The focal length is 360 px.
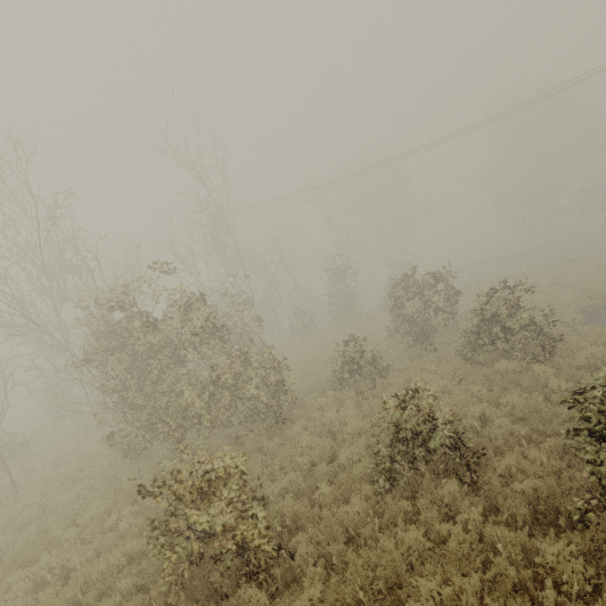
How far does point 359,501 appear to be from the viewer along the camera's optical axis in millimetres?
7190

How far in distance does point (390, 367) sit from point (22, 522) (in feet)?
43.8

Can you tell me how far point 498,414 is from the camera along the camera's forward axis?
9.39 m

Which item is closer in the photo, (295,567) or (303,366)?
(295,567)

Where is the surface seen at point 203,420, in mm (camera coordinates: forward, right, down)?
(10500, -2976, 3524)

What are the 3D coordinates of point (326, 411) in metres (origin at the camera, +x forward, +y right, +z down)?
(12.29, 0.76, 3.74)

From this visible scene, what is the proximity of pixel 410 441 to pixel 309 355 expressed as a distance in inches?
467

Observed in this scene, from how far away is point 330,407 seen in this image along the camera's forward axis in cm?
1287

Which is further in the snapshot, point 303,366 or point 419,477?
point 303,366

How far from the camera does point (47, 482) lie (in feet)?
42.8

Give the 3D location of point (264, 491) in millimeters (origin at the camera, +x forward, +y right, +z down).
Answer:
(8476, -930, 4533)

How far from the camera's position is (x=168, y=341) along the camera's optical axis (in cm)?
1084

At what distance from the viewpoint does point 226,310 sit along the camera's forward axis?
16.9 metres

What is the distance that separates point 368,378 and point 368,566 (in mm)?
8010

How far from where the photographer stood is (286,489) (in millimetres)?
8835

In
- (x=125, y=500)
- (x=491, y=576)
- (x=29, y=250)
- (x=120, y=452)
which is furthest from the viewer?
(x=29, y=250)

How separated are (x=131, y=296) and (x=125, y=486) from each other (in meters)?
6.15

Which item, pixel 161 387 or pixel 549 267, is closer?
pixel 161 387

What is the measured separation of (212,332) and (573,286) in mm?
18352

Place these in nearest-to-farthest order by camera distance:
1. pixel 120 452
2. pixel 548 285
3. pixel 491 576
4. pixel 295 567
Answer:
1. pixel 491 576
2. pixel 295 567
3. pixel 120 452
4. pixel 548 285

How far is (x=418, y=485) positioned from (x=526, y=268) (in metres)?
25.6

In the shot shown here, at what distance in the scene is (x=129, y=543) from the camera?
24.6ft

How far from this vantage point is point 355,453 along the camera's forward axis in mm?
9430
